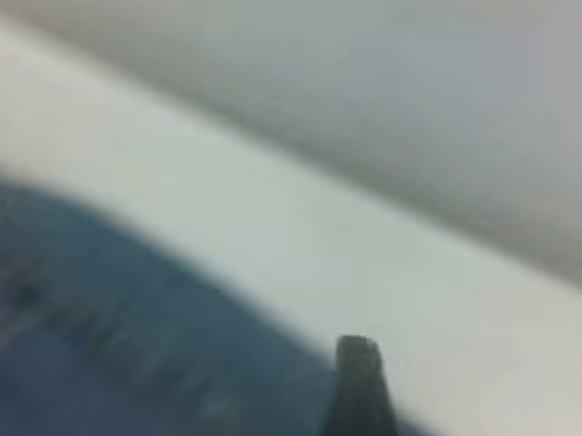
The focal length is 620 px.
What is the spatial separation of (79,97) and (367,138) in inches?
6.52

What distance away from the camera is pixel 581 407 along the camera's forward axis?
24.8cm

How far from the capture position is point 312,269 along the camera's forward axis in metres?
0.271

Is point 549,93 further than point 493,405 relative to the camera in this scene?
Yes

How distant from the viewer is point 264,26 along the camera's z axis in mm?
353

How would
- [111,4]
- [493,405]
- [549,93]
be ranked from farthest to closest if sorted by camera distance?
1. [111,4]
2. [549,93]
3. [493,405]

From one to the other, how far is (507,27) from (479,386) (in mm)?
163

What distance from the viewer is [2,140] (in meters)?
0.309

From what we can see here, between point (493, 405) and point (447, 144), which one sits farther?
point (447, 144)

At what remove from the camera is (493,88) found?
317mm

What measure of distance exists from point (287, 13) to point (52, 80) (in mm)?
131

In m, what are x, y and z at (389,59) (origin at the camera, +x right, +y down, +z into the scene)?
(0.052, -0.084, 0.332)

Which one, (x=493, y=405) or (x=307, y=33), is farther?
(x=307, y=33)

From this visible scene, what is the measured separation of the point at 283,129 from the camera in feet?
1.302

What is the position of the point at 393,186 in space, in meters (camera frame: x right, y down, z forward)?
(0.064, -0.020, 0.389)

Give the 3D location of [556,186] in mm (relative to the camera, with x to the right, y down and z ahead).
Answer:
(143, -17, 341)

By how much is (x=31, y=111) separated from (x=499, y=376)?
0.834ft

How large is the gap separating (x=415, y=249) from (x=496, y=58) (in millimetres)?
104

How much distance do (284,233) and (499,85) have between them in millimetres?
134

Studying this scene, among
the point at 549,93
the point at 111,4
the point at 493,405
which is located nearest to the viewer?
the point at 493,405

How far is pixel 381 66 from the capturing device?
1.108 ft

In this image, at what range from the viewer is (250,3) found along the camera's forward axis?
0.345 m

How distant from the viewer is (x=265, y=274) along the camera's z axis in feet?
0.876
